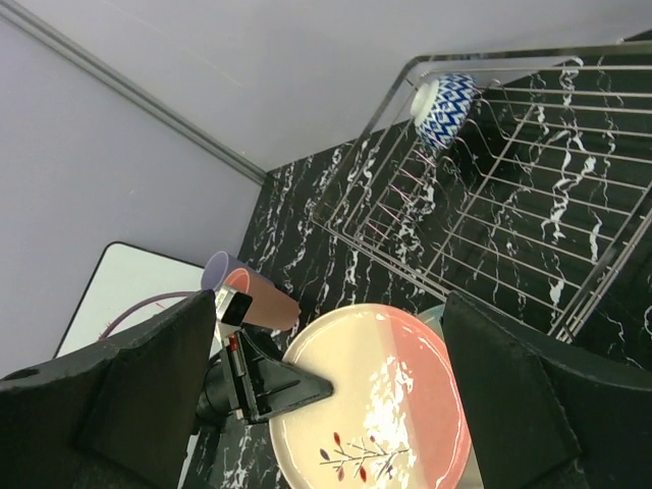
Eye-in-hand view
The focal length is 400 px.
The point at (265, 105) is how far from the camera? Seen from the camera, the point at (265, 105) lies at a depth of 807 millimetres.
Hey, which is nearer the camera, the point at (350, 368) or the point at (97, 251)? Of the point at (350, 368) and the point at (97, 251), the camera is closer to the point at (350, 368).
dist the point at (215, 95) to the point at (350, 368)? The point at (215, 95) and the point at (350, 368) sit about 643 millimetres from each other.
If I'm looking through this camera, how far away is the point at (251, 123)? In camera coordinates, the point at (251, 123) has a depth of 875 millimetres.
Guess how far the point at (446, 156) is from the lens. From the lens, the point at (446, 156) is about 638 millimetres away.
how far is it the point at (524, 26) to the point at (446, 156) Between the point at (524, 26) and the point at (446, 156), the distance is 199 millimetres.
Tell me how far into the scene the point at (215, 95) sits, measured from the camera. The distance from the camera to the point at (215, 95) is 811 millimetres.
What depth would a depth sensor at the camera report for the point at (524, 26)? The z-distance from the camera to the point at (524, 26) is 530 millimetres.
